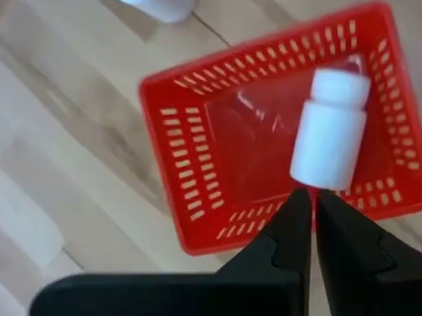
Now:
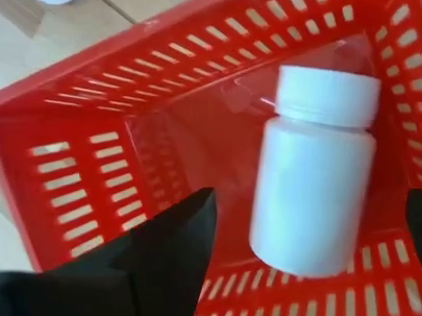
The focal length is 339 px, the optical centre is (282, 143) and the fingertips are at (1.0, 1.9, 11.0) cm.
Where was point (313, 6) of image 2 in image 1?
[335, 37]
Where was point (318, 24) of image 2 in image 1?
[336, 47]
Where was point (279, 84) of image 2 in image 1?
[314, 79]
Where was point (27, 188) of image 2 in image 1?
[160, 132]
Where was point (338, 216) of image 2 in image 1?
[344, 154]
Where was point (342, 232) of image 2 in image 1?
[346, 164]
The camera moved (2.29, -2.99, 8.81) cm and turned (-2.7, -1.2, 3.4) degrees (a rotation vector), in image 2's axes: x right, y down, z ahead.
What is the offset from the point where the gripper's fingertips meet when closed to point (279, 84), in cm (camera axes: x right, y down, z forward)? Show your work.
Match in image 1: (314, 79)
Lens distortion: small
With the camera's turn undone = (314, 79) rotated by (2.7, 1.2, -3.4) degrees = (317, 60)
Shift in x = 317 - 279 = 38 px
Pixels from centre = 317 - 282 = 35 px
Depth = (focal length * move right - pixels from centre * move ahead) / shift = (339 * 2.29 - 35 * 8.81) / 38 = (776.31 - 308.35) / 38 = 467.96 / 38 = 12.3 cm
Right of the camera = (x - centre x) * depth / focal length = (279 - 282) * 12.3 / 339 = -0.1 cm
Down from the camera = (y - centre y) * depth / focal length = (84 - 143) * 12.3 / 339 = -2.1 cm
From the fingertips = (right, down, depth) - fingertips = (-0.1, -2.1, 12.3) - (1.0, 1.9, 11.0) = (-1.1, -4.0, 1.3) cm
Between the fingers? no
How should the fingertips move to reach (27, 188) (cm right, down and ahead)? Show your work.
Match in image 1: (160, 132)
Lens distortion: small
With the camera's turn undone = (160, 132) rotated by (2.7, 1.2, -3.4) degrees = (167, 123)
Shift in x = 167 - 27 = 140 px
Pixels from centre = 167 - 282 = -115 px
Depth = (focal length * move right - pixels from centre * move ahead) / shift = (339 * 2.29 - (-115) * 8.81) / 140 = (776.31 - (-1013.15)) / 140 = 1789.46 / 140 = 12.8 cm
Right of the camera ≈ -9.8 cm
Down from the camera ≈ 1.7 cm
From the fingertips = (right, down, depth) - fingertips = (-9.8, 1.7, 12.8) - (1.0, 1.9, 11.0) = (-10.8, -0.2, 1.8) cm
Between the fingers? no
